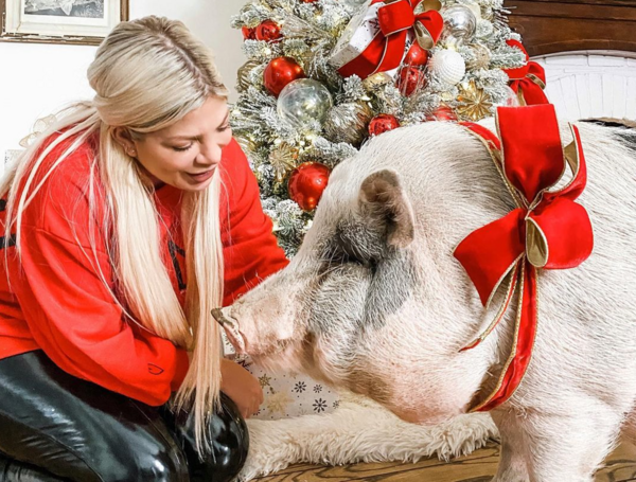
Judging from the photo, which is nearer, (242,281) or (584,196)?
(584,196)

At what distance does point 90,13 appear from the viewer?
206cm

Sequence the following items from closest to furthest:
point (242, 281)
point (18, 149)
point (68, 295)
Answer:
point (68, 295)
point (242, 281)
point (18, 149)

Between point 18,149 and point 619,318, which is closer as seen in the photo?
point 619,318

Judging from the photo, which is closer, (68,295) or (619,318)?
(619,318)

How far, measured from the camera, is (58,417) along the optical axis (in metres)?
0.90

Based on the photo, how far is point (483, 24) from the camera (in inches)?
63.4

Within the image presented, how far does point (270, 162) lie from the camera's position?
1521 millimetres

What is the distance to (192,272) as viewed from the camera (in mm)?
977

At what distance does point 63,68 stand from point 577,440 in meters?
1.89

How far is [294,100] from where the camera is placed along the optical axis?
58.3 inches

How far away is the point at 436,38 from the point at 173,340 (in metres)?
0.89

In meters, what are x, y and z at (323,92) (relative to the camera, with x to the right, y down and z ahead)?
(0.01, -0.33, 1.50)

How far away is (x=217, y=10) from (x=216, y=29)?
2.3 inches

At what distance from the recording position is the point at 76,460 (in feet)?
2.94

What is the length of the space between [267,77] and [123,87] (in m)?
0.79

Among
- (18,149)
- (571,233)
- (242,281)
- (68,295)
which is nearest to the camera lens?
(571,233)

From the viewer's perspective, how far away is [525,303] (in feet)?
1.98

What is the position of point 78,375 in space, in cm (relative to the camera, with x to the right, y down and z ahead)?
(-32, 18, 89)

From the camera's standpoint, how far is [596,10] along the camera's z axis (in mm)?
2195

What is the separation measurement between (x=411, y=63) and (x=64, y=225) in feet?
2.94

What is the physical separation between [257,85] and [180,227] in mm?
727

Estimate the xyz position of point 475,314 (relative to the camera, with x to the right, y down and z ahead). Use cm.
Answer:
(15, 7, 62)
